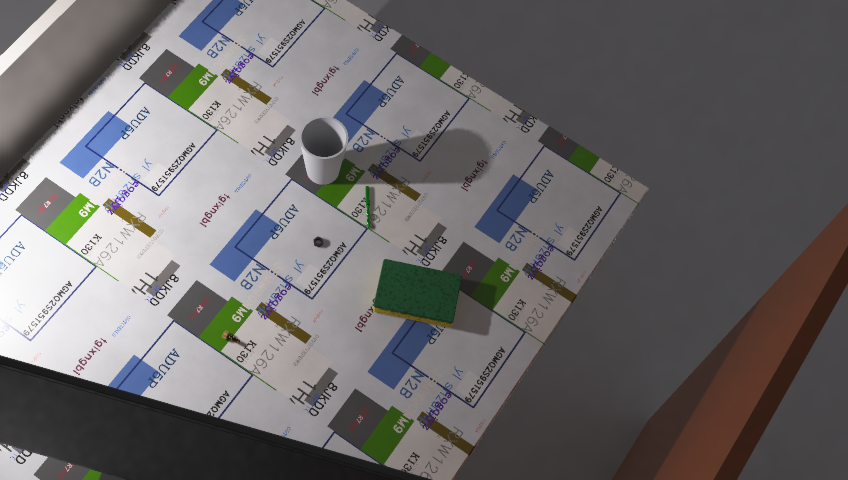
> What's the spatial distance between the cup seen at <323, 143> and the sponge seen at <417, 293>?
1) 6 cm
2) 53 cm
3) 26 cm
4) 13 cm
3) 26 cm
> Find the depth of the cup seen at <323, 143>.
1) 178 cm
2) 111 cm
1) 178 cm
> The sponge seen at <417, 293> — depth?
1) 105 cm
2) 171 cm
2) 171 cm
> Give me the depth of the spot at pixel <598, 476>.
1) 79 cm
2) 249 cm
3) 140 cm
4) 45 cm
2) 249 cm
